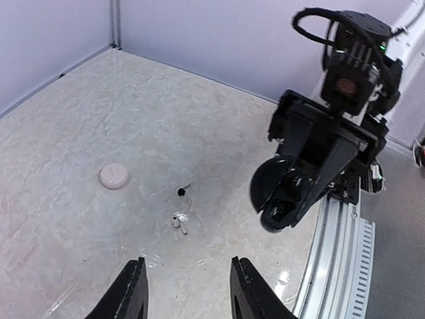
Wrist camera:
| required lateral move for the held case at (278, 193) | right |
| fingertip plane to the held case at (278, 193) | 0.070 meters |
